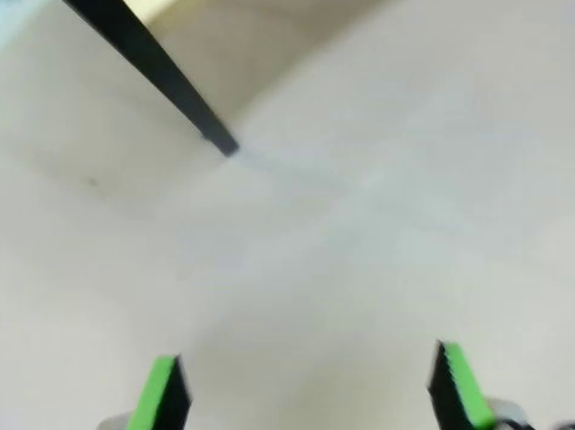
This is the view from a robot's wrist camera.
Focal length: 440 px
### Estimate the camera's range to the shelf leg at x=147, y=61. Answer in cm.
13.2 cm.

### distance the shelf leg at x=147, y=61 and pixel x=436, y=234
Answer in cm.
21.1 cm.

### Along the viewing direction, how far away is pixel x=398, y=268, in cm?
27.4 cm.

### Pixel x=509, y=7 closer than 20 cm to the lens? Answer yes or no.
No.

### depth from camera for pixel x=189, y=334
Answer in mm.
278 mm.

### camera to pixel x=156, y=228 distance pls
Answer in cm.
28.4 cm.

